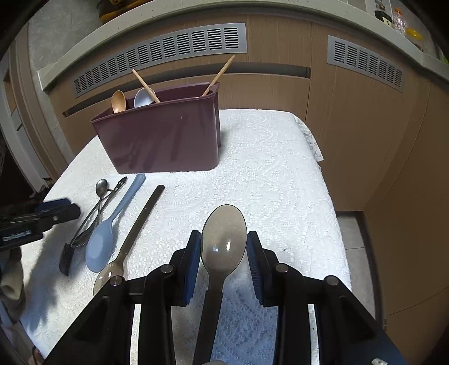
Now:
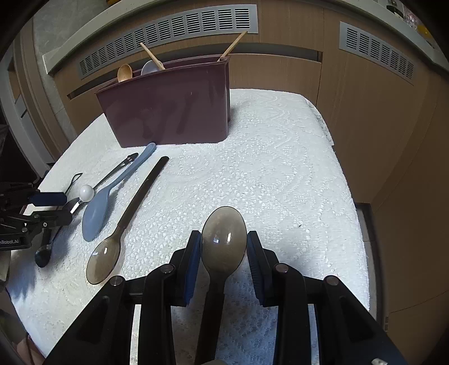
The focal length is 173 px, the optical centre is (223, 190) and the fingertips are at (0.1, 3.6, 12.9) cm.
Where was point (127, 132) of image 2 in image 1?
[123, 160]
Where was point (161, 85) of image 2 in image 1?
[154, 117]
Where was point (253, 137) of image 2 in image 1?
[242, 164]
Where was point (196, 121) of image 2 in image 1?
[188, 149]
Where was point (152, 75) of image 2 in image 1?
[145, 109]
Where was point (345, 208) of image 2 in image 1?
[329, 230]
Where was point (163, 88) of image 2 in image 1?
[156, 120]
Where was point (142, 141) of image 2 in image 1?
[138, 168]
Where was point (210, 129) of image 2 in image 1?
[201, 156]
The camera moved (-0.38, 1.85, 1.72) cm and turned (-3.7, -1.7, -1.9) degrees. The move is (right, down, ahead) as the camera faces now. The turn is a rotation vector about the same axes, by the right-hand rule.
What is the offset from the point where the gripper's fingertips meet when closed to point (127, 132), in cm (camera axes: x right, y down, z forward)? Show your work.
In image 1: (123, 160)
Lens distortion: too large to triangulate
Estimated depth ≈ 21.6 cm
Right of the camera ≈ -14.2 cm
Down from the camera ≈ -8.5 cm
Offset = (right, down, depth) − fingertips = (-14.2, -8.5, 21.6) − (0.1, 3.6, 12.9) = (-14.3, -12.1, 8.7) cm
Would the fingertips close on that exact spot? no
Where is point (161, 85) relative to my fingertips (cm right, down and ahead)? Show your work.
In image 1: (154, 117)
Lens distortion: too large to triangulate
Estimated depth ≈ 16.0 cm
Right of the camera ≈ -7.0 cm
Down from the camera ≈ -11.8 cm
Offset = (right, down, depth) − fingertips = (-7.0, -11.8, 16.0) − (0.1, 3.6, 12.9) = (-7.1, -15.4, 3.1) cm
Would the fingertips close on that exact spot? no
